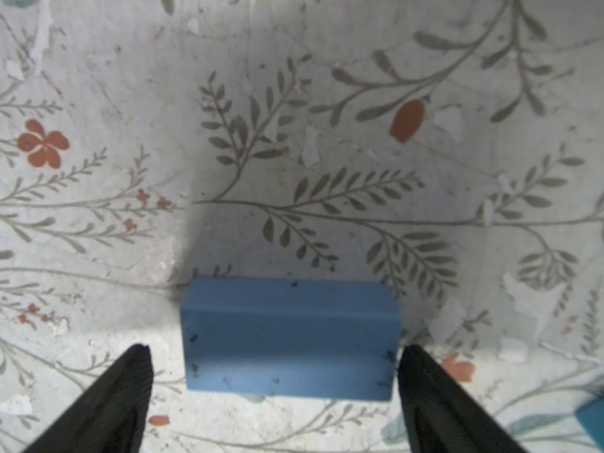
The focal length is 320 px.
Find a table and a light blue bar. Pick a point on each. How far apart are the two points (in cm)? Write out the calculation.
Table: at (281, 123), depth ≈ 8.7 cm
Light blue bar: at (287, 336), depth ≈ 8.8 cm
Difference across the image ≈ 5.5 cm
Depth difference = 8.8 − 8.7 = 0.1 cm
Distance = √(difference across the image² + depth difference²) = √(5.5² + 0.1²) = 5.5 cm
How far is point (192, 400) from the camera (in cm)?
11.7
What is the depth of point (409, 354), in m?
0.092
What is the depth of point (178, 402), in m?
0.117
